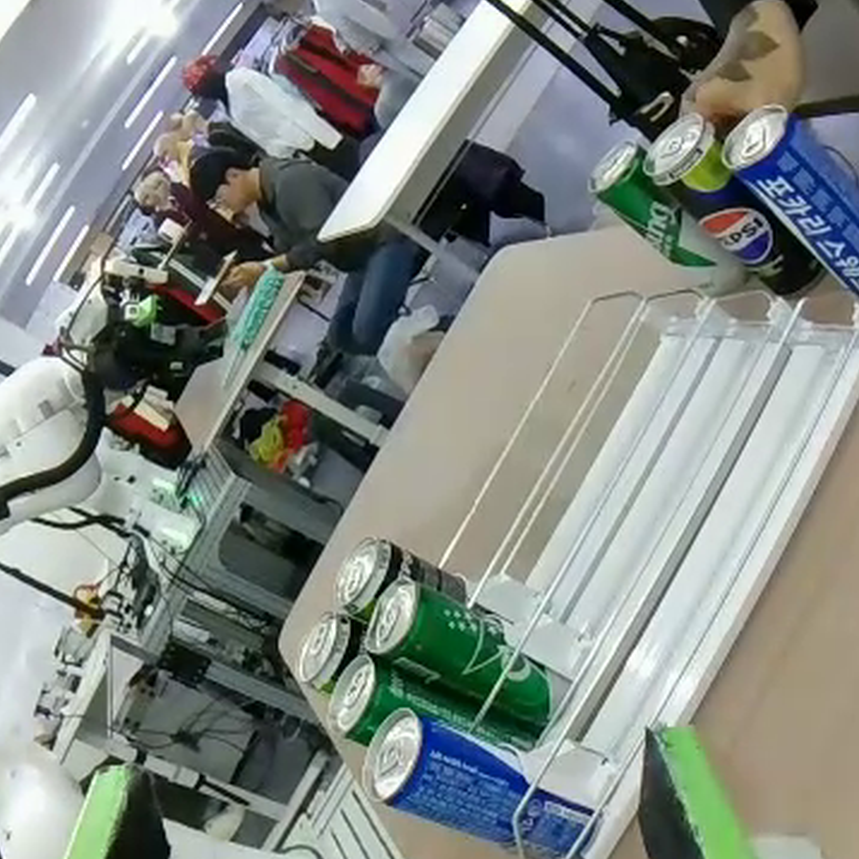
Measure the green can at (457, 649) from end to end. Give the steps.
True size: about 12.9 cm
Endpoints: (375, 608), (553, 697)
Size in the image = sqrt((553 - 375)^2 + (697 - 608)^2) = 199 px
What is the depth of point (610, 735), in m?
0.514
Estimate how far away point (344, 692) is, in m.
0.532
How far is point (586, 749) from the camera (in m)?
0.501
